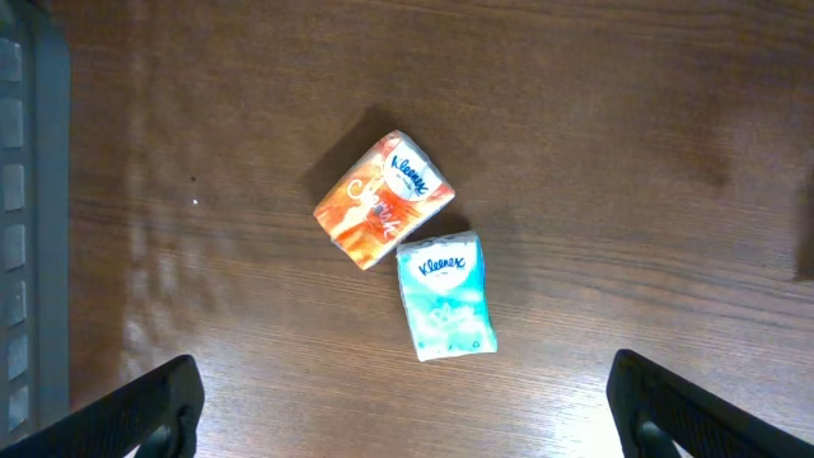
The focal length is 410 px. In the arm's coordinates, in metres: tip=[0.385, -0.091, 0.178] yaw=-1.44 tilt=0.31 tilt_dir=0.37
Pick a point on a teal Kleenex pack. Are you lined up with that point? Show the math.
Teal Kleenex pack: at (441, 269)
Spot straight below the gripper: (426, 244)
Gap right in the picture ≈ 0.009 m
Gap up in the picture ≈ -0.014 m
Picture right, in the arm's axes = (cos(yaw), sin(yaw)) = (cos(-1.44), sin(-1.44)) = (0.130, -0.991)
Picture up, in the arm's axes = (-sin(yaw), cos(yaw)) = (0.991, 0.130)
Move = gap right · picture right + gap up · picture up = 0.009 · (0.130, -0.991) + (-0.014) · (0.991, 0.130) = (-0.013, -0.011) m
Goal = tip + move = (0.385, -0.091) + (-0.013, -0.011) = (0.372, -0.102) m
Distance to move = √((-0.013)² + (-0.011)²) = 0.017 m
Lined up (within 0.02 m)? 0.017 < 0.02, so yes
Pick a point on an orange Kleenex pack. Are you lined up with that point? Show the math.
Orange Kleenex pack: at (391, 191)
Spot straight below the gripper: (426, 244)
Gap right in the picture ≈ -0.023 m
Gap up in the picture ≈ 0.032 m
Picture right, in the arm's axes = (cos(yaw), sin(yaw)) = (cos(-1.44), sin(-1.44)) = (0.130, -0.991)
Picture up, in the arm's axes = (-sin(yaw), cos(yaw)) = (0.991, 0.130)
Move = gap right · picture right + gap up · picture up = -0.023 · (0.130, -0.991) + 0.032 · (0.991, 0.130) = (0.029, 0.027) m
Goal = tip + move = (0.385, -0.091) + (0.029, 0.027) = (0.414, -0.064) m
Distance to move = √(0.029² + 0.027²) = 0.040 m
Lined up (within 0.02 m)? 0.040 ≥ 0.02, so no
